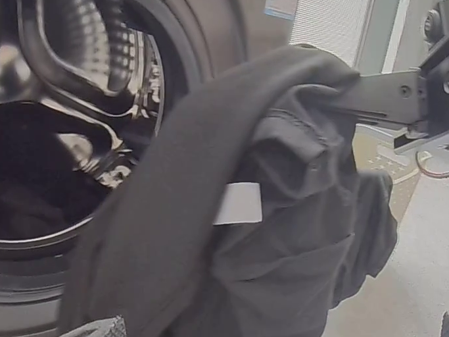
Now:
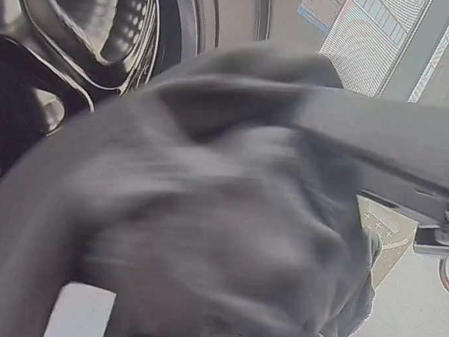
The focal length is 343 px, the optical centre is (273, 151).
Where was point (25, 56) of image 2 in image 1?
[44, 111]
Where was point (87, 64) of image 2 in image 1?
[97, 99]
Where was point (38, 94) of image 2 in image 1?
[63, 139]
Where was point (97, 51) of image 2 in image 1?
[103, 85]
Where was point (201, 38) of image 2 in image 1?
[197, 61]
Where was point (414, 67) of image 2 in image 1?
[388, 4]
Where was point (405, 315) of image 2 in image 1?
[438, 237]
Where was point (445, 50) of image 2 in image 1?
out of view
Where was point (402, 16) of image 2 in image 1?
out of view
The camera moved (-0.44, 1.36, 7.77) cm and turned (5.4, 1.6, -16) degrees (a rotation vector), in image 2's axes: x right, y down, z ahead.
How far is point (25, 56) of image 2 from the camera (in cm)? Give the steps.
In image 1: (44, 111)
Lens distortion: too large to triangulate
Estimated depth ≈ 41.1 cm
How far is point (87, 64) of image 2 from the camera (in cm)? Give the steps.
In image 1: (97, 99)
Lens distortion: too large to triangulate
Estimated depth ≈ 49.6 cm
